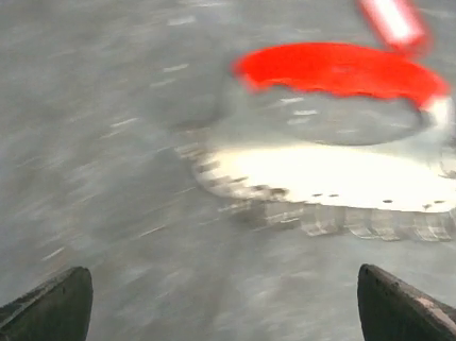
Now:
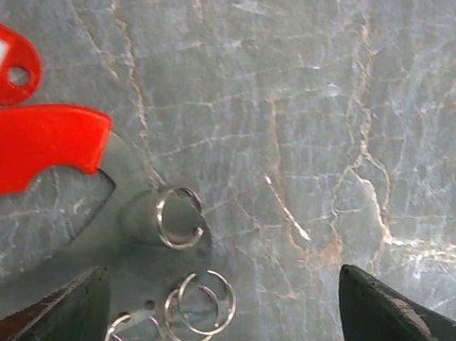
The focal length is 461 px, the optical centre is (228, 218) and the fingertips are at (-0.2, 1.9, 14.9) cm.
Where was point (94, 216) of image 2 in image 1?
[403, 136]
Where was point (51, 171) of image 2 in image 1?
[398, 99]
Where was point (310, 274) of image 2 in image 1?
out of view
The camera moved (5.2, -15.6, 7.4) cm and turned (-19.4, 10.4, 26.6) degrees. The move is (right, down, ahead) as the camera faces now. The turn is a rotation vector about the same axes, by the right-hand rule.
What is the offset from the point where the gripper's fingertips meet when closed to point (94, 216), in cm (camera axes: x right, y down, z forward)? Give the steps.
In image 1: (403, 136)
Lens distortion: small
Corrected for the turn = (403, 136) rotated by (19.4, -10.4, -26.6) degrees = (235, -91)
Shift in y = -91 − 216 = -307 px
Pixels from centre = -91 − 218 = -309 px
Depth = (focal length × move down − pixels from centre × move ahead) ÷ shift = (461 × (-15.6) − (-309) × 7.4) ÷ (-307) = (-7191.6 − (-2286.6)) ÷ (-307) = -4905 ÷ (-307) = 16.0 cm
Right of the camera = (x − centre x) × depth ÷ focal length = (94 − 228) × 16.0 ÷ 461 = -4.7 cm
Down from the camera = (y − centre y) × depth ÷ focal length = (216 − 218) × 16.0 ÷ 461 = -0.1 cm
Offset = (right, down, depth) − fingertips = (-4.7, -0.1, 16.0) − (-0.2, 1.9, 14.9) = (-4.5, -2.0, 1.1) cm
If I closed now, would that point be between the fingertips? no
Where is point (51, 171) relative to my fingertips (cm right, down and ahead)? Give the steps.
In image 1: (398, 99)
Lens distortion: small
Corrected for the turn = (398, 99) rotated by (19.4, -10.4, -26.6) degrees = (213, -135)
Shift in y = -135 − 171 = -306 px
Pixels from centre = -135 − 218 = -353 px
Depth = (focal length × move down − pixels from centre × move ahead) ÷ shift = (461 × (-15.6) − (-353) × 7.4) ÷ (-306) = (-7191.6 − (-2612.2)) ÷ (-306) = -4579.4 ÷ (-306) = 15.0 cm
Right of the camera = (x − centre x) × depth ÷ focal length = (51 − 228) × 15.0 ÷ 461 = -5.8 cm
Down from the camera = (y − centre y) × depth ÷ focal length = (171 − 218) × 15.0 ÷ 461 = -1.5 cm
Offset = (right, down, depth) − fingertips = (-5.8, -1.5, 15.0) − (-0.2, 1.9, 14.9) = (-5.6, -3.4, 0.1) cm
If I closed now, would that point be between the fingertips? no
